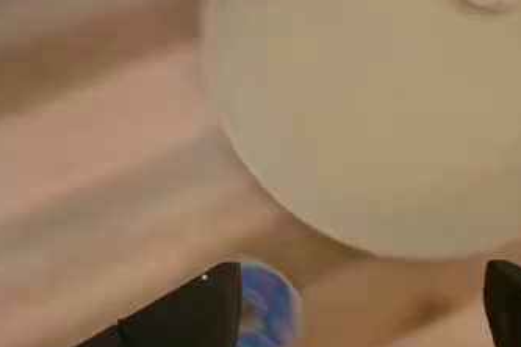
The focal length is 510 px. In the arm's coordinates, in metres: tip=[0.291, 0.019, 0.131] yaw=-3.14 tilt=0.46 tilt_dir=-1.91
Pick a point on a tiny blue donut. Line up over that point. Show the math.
Tiny blue donut: pixel (271, 297)
Spot straight below the gripper: (296, 261)
Gap right in the image ≈ -0.013 m
Gap up in the image ≈ -0.016 m
Image right, in the arm's axes = (cos(yaw), sin(yaw)) = (cos(-3.14), sin(-3.14)) = (-1.000, -0.002)
Image up, in the arm's axes = (-sin(yaw), cos(yaw)) = (0.002, -1.000)
Move = gap right × image right + gap up × image up = -0.013 × (-1.000, -0.002) + (-0.016) × (0.002, -1.000) = (0.013, 0.016) m
New position = tip + move = (0.291, 0.019) + (0.013, 0.016) = (0.304, 0.035) m
Distance to move = √(0.013² + 0.016²) = 0.021 m
Lined up to begin with (within 0.02 m)? 0.021 ≥ 0.02, so no
